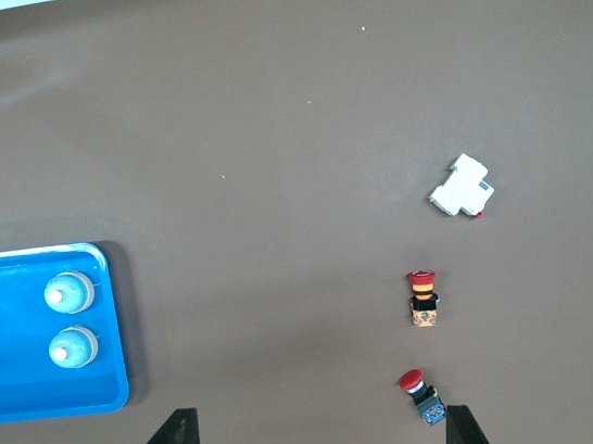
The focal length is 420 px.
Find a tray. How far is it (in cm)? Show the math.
Position in the image: (37, 389)
Edge pixels: (49, 247), (65, 416)
Apparent size = sqrt((65 - 49)**2 + (416 - 247)**2) = 170 px
Actual size ~ 26.4 cm
Distance from the camera = focal length * actual size / apparent size = 420 * 26.4 / 170 = 65.2 cm
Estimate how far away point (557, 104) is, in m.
0.59
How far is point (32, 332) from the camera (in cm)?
66.4
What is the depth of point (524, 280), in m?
0.62
